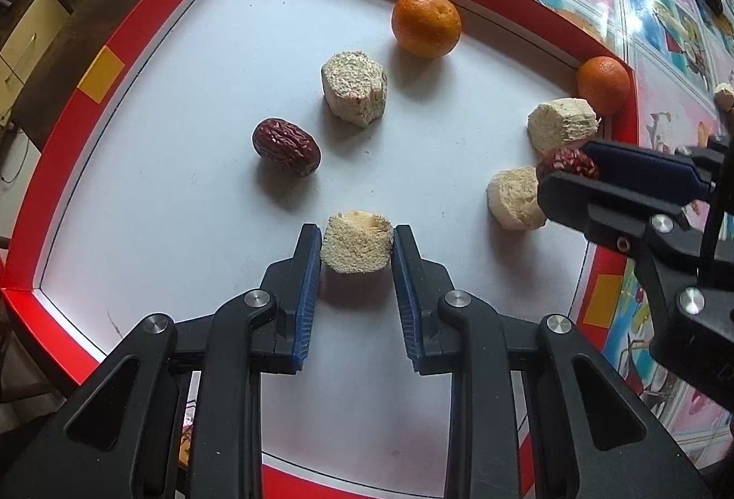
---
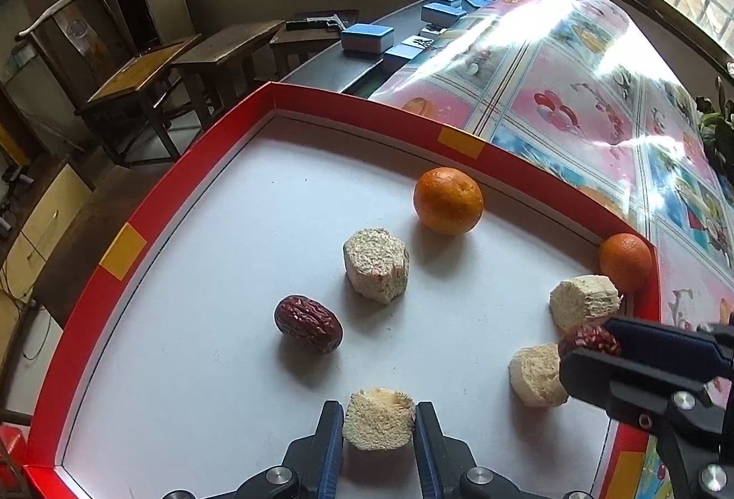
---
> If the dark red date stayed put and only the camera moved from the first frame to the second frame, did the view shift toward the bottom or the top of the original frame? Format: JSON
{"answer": "the top"}
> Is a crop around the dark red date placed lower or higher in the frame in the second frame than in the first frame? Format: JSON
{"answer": "lower"}
